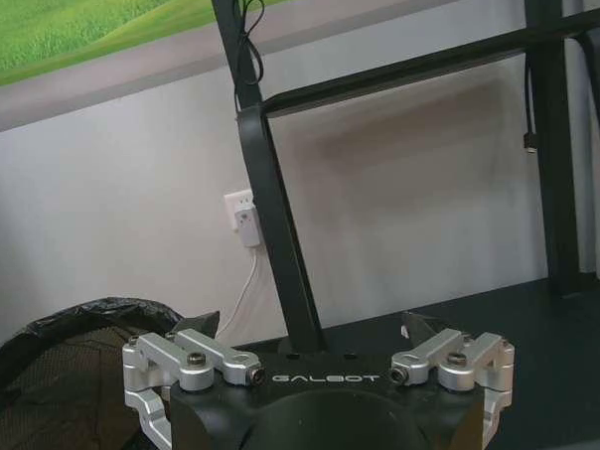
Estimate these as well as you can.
how far is the point at x=212, y=135 from the point at x=596, y=321 in real life
Reply in plain English.
Answer: Around 81 centimetres, point to point.
How far away does the point at x=248, y=237 sit from the point where this was shot? Reply in plain English.
Answer: 86 centimetres from the camera.
I want to know how far the point at x=65, y=83 is from the point at x=314, y=259. Reply in plain English.
Answer: Estimated: 66 centimetres.
Quick one: depth of the point at x=196, y=233? Reply in plain English.
Answer: About 89 centimetres from the camera.
